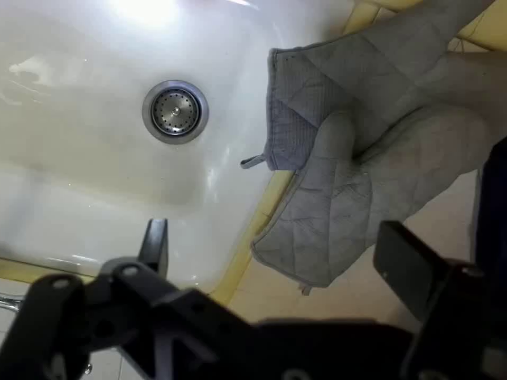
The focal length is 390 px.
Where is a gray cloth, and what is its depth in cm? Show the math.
Pixel: (421, 103)
Endpoints: (309, 46), (429, 199)
Size in the image = √((429 − 309)² + (199 − 46)²) = 194 px
Physical size ≈ 22.7 cm
Distance from the camera = focal length × physical size ÷ size in the image = 390 × 22.7 ÷ 194 = 45.6 cm
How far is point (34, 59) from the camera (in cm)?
60.4
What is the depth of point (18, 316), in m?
0.095
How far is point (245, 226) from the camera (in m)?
0.580
